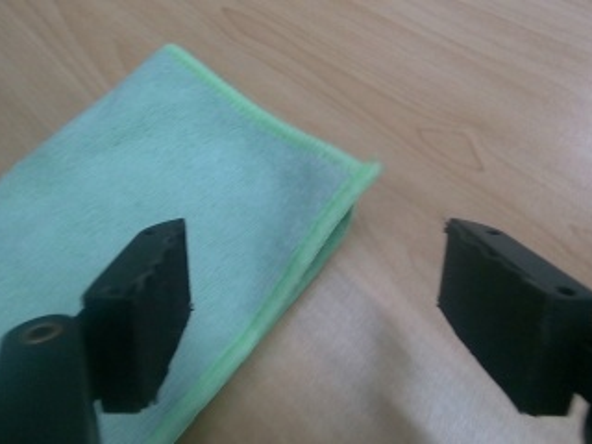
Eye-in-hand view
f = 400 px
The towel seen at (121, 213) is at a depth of 152 millimetres.
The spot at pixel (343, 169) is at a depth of 155 millimetres.
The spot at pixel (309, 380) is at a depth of 131 millimetres.
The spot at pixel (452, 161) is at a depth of 169 millimetres.
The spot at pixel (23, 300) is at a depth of 136 millimetres.
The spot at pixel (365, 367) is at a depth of 133 millimetres.
